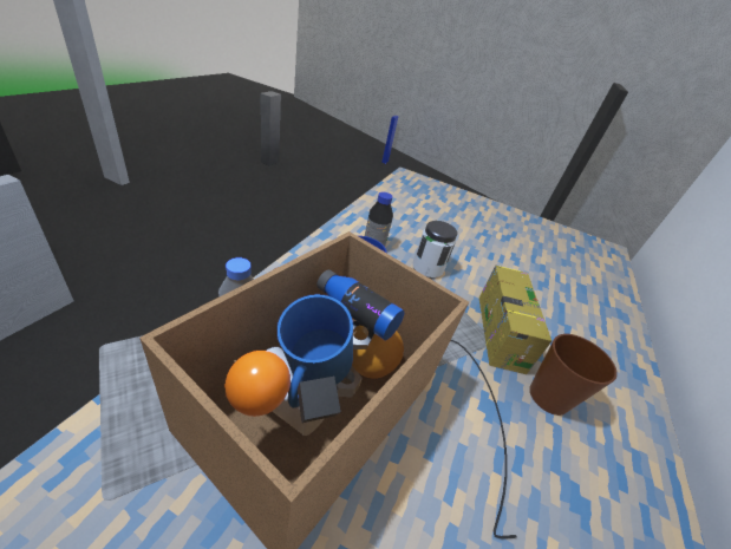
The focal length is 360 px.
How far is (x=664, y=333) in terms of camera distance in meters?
0.765

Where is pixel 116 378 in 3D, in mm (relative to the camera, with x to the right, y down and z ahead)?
(-328, 137, 465)

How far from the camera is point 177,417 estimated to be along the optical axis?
14.30 inches

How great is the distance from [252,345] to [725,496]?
0.661 m

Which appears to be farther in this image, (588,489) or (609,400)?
(609,400)

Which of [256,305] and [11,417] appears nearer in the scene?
[256,305]

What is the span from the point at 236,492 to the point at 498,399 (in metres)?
0.391

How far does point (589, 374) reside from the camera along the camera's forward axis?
0.541 m

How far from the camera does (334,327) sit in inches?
18.18

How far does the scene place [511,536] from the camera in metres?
0.404

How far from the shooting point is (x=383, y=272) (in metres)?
0.509

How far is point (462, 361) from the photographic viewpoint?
0.597 metres

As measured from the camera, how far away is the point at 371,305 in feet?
1.423

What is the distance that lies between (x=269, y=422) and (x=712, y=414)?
2.194ft

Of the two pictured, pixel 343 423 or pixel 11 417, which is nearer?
pixel 343 423

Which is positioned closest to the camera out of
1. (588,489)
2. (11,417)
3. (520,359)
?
(588,489)

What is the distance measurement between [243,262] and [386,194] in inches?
14.53

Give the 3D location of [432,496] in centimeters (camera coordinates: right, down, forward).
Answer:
(8.0, 26.4, 42.5)

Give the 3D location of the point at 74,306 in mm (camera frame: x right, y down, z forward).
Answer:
(-1368, 151, 1664)

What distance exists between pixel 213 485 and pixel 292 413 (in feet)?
0.362

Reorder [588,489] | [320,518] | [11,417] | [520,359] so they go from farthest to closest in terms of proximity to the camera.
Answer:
[11,417] > [520,359] > [588,489] > [320,518]

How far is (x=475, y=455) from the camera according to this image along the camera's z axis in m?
0.475

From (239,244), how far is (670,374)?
2.124m
